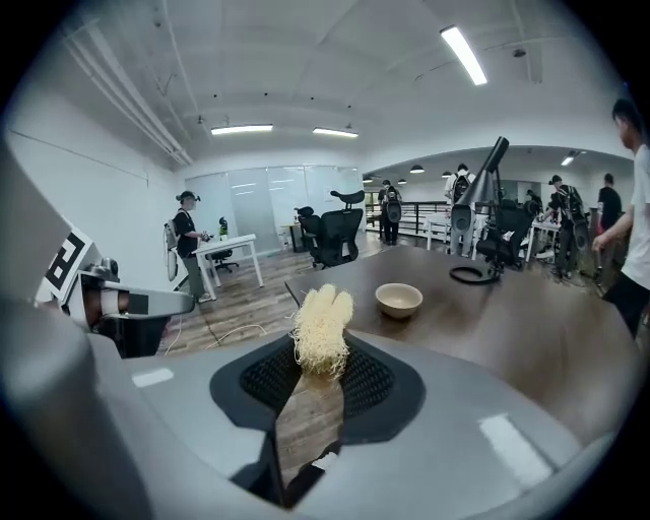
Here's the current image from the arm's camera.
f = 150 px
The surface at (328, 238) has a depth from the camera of 170.1 centimetres.
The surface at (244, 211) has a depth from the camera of 367.1 centimetres.
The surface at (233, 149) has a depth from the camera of 319.0 centimetres.
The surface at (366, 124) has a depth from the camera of 352.2 centimetres.
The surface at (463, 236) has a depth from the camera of 186.0 centimetres.
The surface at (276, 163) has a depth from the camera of 376.6 centimetres.
